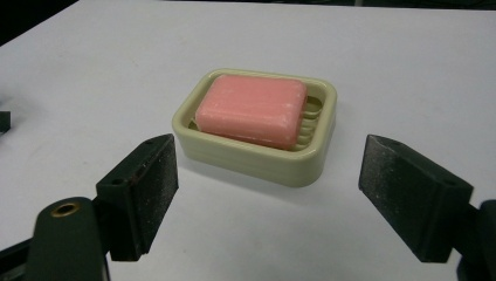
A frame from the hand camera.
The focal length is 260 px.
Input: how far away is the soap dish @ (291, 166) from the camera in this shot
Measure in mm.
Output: 171 mm.
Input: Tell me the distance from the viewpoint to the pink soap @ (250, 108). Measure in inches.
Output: 7.1 in.
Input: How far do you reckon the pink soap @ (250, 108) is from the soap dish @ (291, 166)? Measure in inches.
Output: 2.0 in.
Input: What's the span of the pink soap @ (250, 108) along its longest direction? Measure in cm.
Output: 7.4 cm.
